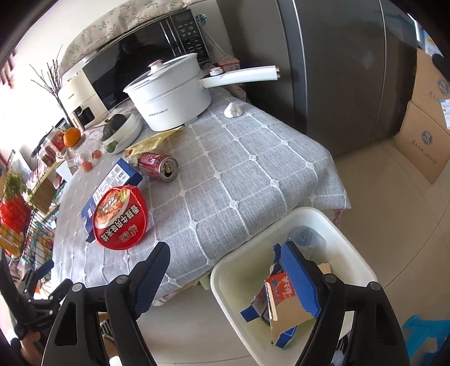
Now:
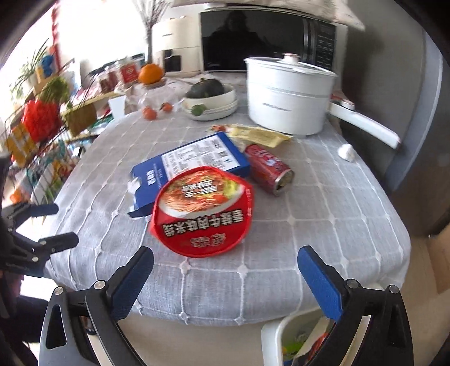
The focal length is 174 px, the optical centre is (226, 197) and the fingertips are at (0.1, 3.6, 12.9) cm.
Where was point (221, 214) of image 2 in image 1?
[125, 213]
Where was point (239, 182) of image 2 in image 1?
[127, 189]
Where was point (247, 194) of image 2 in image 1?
[132, 193]
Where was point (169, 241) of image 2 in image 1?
[108, 244]
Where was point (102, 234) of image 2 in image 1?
[83, 264]
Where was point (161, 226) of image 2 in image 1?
[100, 237]
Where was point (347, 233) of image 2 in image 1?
[234, 178]
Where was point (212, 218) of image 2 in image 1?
[121, 218]
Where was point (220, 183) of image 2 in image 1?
[118, 195]
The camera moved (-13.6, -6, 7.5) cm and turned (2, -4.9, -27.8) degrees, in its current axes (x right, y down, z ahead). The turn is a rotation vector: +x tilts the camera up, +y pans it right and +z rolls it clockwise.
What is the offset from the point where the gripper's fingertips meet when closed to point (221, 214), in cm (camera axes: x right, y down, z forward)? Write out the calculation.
Match in image 1: (125, 213)
Lens distortion: too large to triangulate
Estimated depth ≈ 19.0 cm
Right of the camera = (x - centre x) × depth / focal length = (221 - 226) × 19.0 / 174 = -0.5 cm
Down from the camera = (y - centre y) × depth / focal length = (214 - 197) × 19.0 / 174 = 1.9 cm
Offset = (right, down, depth) - fingertips = (-0.5, 1.9, 19.0) - (0.1, 3.6, 12.9) = (-0.6, -1.7, 6.1) cm
Would the fingertips close on that exact spot? no
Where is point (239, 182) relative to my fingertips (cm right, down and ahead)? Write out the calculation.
Match in image 1: (127, 189)
Lens distortion: too large to triangulate
Estimated depth ≈ 19.5 cm
Right of the camera = (x - centre x) × depth / focal length = (239 - 226) × 19.5 / 174 = 1.5 cm
Down from the camera = (y - centre y) × depth / focal length = (182 - 197) × 19.5 / 174 = -1.7 cm
Offset = (right, down, depth) - fingertips = (1.5, -1.7, 19.5) - (0.1, 3.6, 12.9) = (1.4, -5.3, 6.6) cm
Would the fingertips close on that exact spot? no
